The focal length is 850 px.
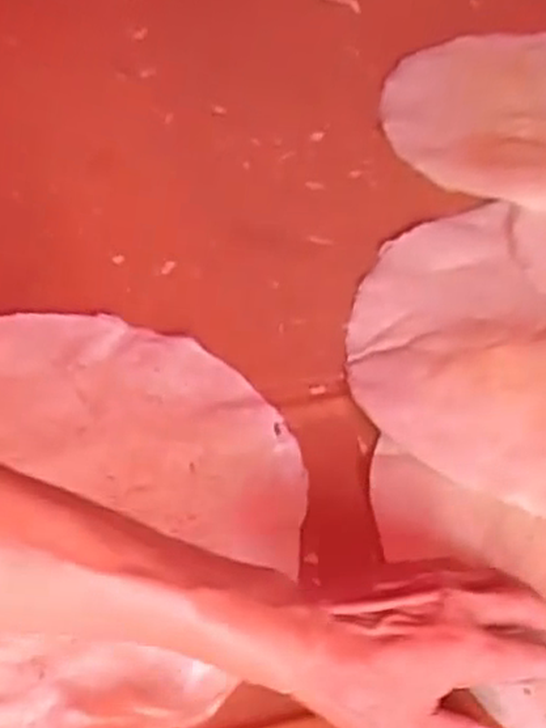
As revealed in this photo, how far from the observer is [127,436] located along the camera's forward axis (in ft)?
1.921

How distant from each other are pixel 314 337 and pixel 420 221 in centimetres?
17.3

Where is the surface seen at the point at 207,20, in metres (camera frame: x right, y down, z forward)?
(-0.071, -0.376, 1.029)

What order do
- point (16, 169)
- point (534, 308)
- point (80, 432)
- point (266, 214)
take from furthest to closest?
point (16, 169)
point (266, 214)
point (534, 308)
point (80, 432)

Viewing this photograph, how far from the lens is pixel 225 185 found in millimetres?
811

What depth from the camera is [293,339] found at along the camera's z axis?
66.0 centimetres

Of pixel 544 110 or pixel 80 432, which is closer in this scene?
pixel 80 432

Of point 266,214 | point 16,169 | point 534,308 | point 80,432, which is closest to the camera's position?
point 80,432

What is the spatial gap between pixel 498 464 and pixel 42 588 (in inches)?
12.14

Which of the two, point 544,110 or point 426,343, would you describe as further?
point 544,110

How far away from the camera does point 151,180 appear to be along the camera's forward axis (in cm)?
82.4

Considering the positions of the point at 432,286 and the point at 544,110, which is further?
the point at 544,110

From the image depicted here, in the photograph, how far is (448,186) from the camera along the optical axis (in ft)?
2.612

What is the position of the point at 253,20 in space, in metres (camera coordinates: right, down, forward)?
(-0.020, -0.379, 1.034)

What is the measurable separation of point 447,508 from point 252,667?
193mm

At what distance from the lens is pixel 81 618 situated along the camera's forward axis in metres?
0.350

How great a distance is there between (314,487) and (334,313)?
0.563 ft

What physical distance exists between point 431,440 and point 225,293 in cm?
22.7

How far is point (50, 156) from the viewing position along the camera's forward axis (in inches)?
34.14

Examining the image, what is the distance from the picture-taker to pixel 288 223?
770mm

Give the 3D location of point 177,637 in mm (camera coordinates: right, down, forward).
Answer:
(-43, 121, 365)

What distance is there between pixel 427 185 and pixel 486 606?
481 mm

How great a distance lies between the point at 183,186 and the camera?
81.1cm
